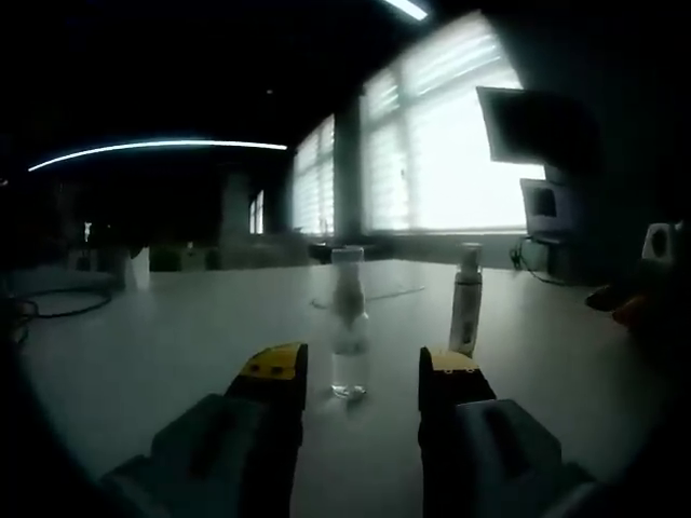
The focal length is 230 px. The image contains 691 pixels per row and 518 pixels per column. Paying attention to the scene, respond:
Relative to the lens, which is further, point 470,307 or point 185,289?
point 185,289

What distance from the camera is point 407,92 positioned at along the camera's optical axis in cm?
162.3

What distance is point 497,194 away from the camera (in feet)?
3.604

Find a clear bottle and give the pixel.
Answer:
(348,324)

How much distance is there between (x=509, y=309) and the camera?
13.08 inches

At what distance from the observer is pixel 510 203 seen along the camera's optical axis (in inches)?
40.58

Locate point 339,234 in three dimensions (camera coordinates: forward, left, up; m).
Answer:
(2.718, 0.075, 0.192)

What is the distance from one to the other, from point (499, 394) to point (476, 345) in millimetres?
101

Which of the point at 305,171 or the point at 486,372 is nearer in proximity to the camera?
the point at 486,372

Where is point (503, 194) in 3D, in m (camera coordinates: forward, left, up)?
(1.062, -0.898, 0.320)

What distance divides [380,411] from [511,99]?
1.126 m

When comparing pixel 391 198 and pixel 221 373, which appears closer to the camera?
pixel 221 373

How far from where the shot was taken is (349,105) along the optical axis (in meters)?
2.439

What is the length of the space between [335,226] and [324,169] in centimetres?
84.0

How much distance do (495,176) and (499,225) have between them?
287 millimetres

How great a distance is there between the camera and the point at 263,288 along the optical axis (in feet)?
1.963

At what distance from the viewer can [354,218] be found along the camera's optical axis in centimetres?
246.7

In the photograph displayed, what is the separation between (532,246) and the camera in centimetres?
70.3

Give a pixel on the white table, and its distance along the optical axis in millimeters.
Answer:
(162, 345), 206 millimeters
